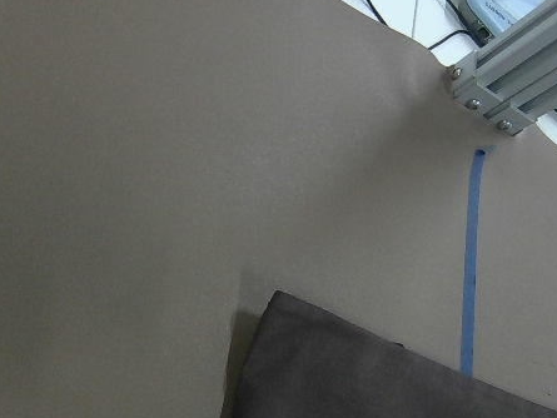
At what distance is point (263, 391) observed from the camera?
0.894ft

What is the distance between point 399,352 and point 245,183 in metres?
0.127

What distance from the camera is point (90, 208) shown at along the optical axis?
10.48 inches

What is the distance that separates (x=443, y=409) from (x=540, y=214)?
19.1 centimetres

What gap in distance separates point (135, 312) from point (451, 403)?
18.8cm

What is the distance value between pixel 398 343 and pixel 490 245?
116mm

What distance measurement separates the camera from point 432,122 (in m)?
0.413

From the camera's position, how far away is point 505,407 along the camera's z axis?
34.8 centimetres

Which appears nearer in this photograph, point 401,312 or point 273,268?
point 273,268

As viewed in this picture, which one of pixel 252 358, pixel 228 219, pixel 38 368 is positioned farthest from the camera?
pixel 228 219

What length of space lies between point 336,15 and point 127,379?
27.8 centimetres

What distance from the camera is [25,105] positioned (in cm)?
26.9

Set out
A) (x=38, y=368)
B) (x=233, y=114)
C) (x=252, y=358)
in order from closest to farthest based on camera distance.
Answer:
(x=38, y=368)
(x=252, y=358)
(x=233, y=114)

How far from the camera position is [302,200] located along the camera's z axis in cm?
32.9

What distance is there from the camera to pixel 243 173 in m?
0.316

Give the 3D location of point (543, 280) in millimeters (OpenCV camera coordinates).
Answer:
(191, 52, 413)

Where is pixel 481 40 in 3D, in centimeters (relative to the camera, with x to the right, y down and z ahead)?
(23.6, -19.6, 68.0)

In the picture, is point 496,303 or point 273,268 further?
point 496,303

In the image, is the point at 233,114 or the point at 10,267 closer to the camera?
the point at 10,267

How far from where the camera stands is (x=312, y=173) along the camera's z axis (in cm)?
34.0

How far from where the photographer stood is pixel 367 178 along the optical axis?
361mm

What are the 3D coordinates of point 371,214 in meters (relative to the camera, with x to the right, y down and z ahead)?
(0.056, 0.003, 0.351)

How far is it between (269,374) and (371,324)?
0.073 meters
